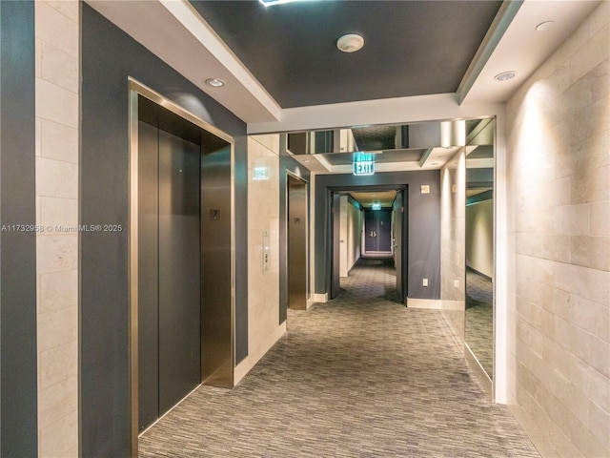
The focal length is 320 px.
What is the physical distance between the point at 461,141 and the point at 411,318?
3269mm

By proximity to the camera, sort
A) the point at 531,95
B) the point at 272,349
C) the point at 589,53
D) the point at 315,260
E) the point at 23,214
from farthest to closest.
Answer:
the point at 315,260
the point at 272,349
the point at 531,95
the point at 589,53
the point at 23,214

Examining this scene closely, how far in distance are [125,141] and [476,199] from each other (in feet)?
10.5

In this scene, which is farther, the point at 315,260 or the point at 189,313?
the point at 315,260

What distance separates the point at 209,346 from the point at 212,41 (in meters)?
2.60

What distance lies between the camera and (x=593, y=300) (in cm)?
163

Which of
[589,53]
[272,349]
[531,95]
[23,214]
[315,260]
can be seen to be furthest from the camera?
[315,260]

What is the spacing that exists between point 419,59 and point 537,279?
1762 mm

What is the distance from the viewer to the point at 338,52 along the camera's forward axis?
2.26 m

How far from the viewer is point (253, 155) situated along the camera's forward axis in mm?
3623

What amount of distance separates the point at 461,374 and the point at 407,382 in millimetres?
649

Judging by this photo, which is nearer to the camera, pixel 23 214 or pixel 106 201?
pixel 23 214

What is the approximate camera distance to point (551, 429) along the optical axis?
6.67 feet

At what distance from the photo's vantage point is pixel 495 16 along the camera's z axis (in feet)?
6.09

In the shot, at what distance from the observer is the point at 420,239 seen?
6.25 m

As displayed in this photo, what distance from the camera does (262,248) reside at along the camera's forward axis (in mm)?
3887

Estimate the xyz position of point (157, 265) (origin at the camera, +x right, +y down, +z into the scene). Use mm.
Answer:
(-1181, 294, 2596)

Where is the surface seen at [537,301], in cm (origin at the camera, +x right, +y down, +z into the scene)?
(161, 51, 225)

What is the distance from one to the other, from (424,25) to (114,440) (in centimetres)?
297

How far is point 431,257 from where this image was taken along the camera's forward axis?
20.3ft

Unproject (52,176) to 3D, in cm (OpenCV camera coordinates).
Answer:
(-111, -23, 142)

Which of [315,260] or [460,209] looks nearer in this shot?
[460,209]

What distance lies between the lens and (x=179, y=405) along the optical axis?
281 centimetres
